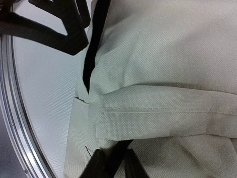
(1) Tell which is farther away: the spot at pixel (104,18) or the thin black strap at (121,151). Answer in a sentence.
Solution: I think the spot at pixel (104,18).
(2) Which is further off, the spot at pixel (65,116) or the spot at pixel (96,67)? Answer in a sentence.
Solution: That would be the spot at pixel (65,116).
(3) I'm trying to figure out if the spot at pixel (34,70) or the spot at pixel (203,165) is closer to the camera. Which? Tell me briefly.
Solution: Looks like the spot at pixel (203,165).
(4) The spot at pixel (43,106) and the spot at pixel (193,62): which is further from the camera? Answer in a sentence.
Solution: The spot at pixel (43,106) is farther.
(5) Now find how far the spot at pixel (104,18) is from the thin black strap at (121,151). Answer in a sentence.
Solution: The distance is about 14.2 cm.
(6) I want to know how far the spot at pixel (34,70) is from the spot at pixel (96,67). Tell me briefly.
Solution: Just about 20.0 cm.
